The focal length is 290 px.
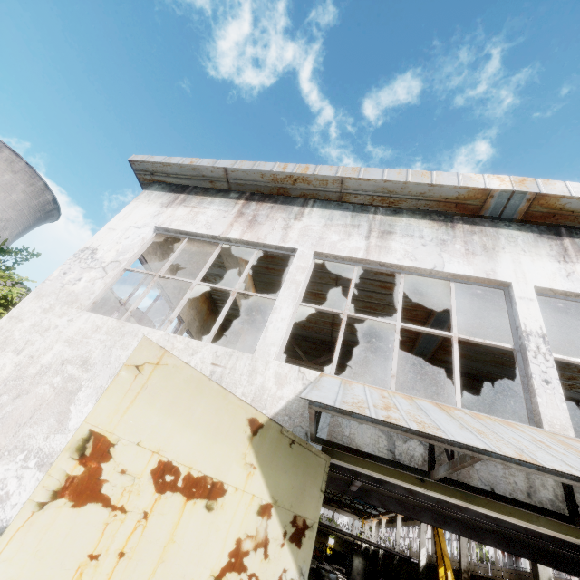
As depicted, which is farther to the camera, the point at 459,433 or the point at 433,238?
the point at 433,238

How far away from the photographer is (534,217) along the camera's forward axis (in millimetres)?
6383

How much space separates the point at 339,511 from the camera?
6003cm

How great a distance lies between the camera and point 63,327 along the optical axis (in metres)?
5.38

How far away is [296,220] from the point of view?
696 centimetres

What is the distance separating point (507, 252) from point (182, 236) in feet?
23.5

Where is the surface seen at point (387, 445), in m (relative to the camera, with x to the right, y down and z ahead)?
(1.27, 2.03, 3.78)

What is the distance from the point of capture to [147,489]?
6.91ft

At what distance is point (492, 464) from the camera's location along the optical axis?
3568 mm

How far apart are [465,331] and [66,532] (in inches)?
428

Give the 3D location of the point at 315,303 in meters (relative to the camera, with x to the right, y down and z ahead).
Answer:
(0.98, 0.50, 11.02)

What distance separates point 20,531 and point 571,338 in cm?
1205

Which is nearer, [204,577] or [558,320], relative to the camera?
[204,577]

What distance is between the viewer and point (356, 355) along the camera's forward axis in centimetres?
1240

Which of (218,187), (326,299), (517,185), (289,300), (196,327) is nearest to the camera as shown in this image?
(289,300)

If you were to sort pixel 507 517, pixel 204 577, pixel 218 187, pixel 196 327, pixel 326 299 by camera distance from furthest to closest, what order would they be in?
pixel 196 327
pixel 326 299
pixel 218 187
pixel 507 517
pixel 204 577

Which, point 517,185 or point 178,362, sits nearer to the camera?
point 178,362

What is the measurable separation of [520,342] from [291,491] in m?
4.25

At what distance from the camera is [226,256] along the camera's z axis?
761cm

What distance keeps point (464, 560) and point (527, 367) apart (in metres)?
21.2

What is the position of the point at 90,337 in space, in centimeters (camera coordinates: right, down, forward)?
(-358, 85, 519)

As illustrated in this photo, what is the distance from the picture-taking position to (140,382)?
223cm

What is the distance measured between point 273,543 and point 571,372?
462 inches
